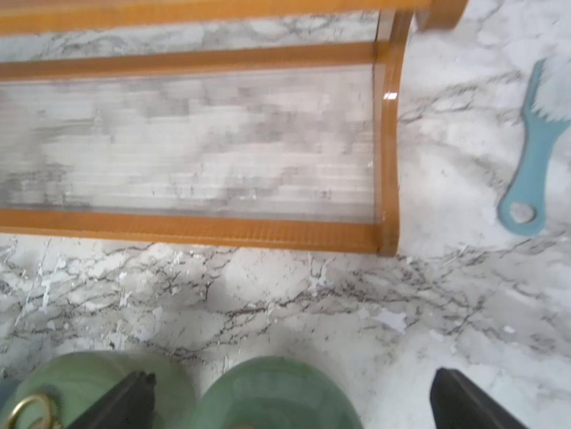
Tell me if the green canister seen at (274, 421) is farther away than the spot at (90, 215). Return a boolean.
False
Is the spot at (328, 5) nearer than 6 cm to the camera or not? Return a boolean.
False
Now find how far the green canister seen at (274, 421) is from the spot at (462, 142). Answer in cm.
24.0 cm
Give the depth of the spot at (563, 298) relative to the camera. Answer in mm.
196 mm
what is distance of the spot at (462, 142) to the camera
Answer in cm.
24.8 cm
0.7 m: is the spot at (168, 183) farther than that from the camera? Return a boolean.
False
